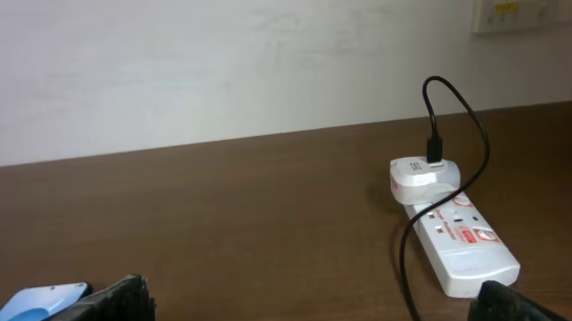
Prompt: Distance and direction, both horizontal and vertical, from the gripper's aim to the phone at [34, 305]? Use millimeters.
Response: 259 mm to the left and 173 mm down.

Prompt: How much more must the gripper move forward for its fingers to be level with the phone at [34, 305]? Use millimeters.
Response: 158 mm.

